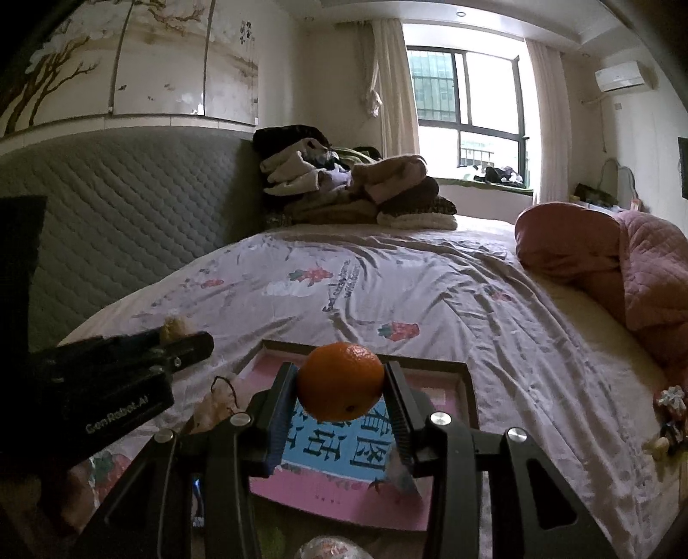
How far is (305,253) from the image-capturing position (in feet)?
2.585

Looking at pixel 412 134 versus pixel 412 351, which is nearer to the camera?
pixel 412 351

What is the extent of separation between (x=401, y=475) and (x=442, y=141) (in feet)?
11.485

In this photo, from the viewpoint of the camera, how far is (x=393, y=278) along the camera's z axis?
24.08 inches

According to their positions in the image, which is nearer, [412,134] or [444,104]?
[412,134]

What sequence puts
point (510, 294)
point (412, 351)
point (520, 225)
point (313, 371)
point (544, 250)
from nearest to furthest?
1. point (313, 371)
2. point (412, 351)
3. point (510, 294)
4. point (544, 250)
5. point (520, 225)

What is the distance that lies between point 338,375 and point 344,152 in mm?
1866

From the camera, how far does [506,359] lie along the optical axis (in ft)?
1.113

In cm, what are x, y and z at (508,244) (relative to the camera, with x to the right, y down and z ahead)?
(66.4, -22.5, 88.6)

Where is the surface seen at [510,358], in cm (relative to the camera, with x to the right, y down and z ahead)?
(26.1, 9.0, 34.3)

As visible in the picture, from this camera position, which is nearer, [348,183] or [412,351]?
[412,351]

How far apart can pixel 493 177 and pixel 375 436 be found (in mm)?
3049

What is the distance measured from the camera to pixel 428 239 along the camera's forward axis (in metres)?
0.897

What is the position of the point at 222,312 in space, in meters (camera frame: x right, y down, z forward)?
(-0.245, 0.024, 0.508)

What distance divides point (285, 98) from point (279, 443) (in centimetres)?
258.1

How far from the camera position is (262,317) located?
1.599 ft

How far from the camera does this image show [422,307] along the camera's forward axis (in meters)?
0.502

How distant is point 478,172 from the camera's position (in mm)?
2437

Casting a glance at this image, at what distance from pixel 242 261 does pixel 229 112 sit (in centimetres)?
119.6

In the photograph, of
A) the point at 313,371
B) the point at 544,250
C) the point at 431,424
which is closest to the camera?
the point at 431,424

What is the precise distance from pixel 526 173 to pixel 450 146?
104.0cm

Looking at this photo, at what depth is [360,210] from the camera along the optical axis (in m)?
1.212

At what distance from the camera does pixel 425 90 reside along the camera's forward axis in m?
2.430
